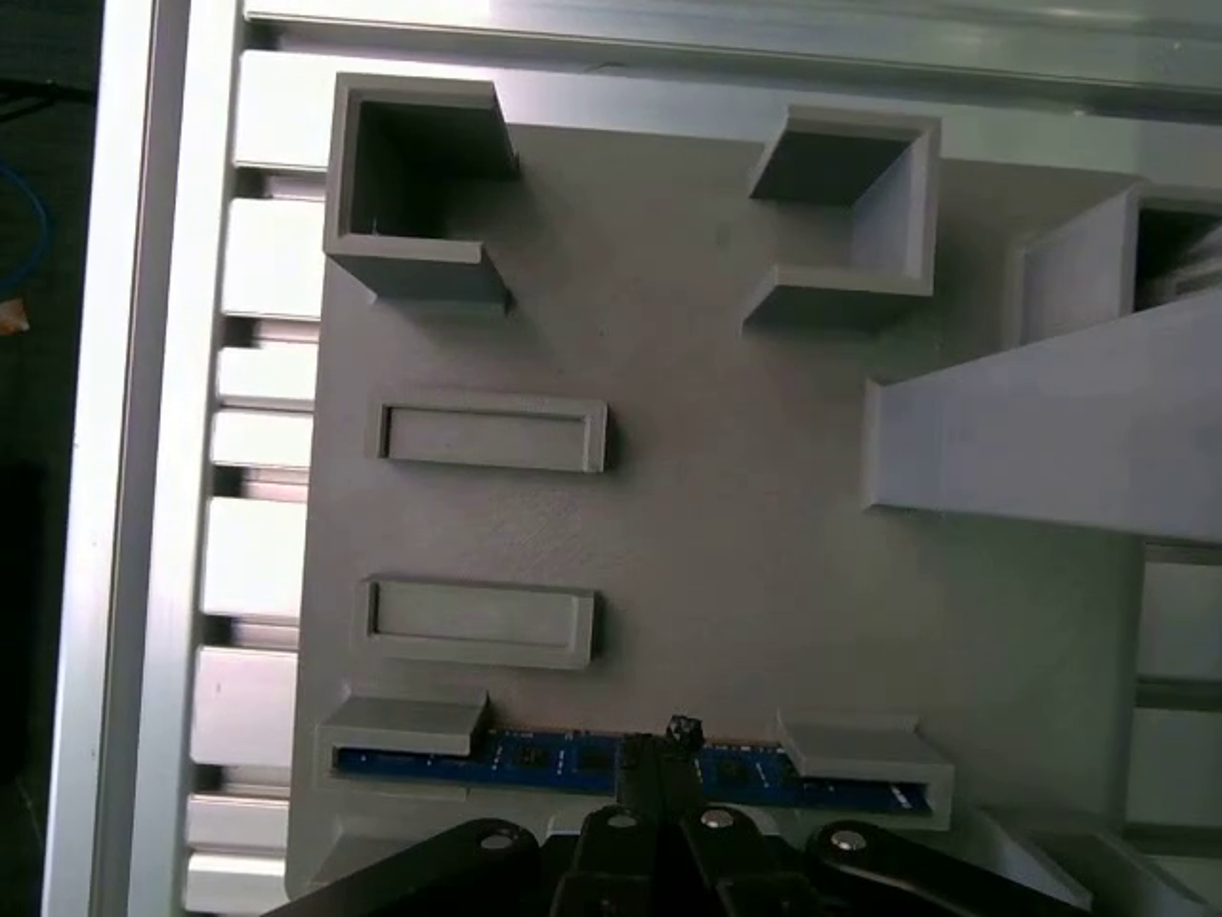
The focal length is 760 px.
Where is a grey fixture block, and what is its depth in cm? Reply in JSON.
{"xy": [413, 619], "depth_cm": 18.4}
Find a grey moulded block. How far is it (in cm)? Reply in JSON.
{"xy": [409, 138], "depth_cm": 17.2}
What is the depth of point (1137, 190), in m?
0.15
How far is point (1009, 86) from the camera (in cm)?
20.1
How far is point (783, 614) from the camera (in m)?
0.19
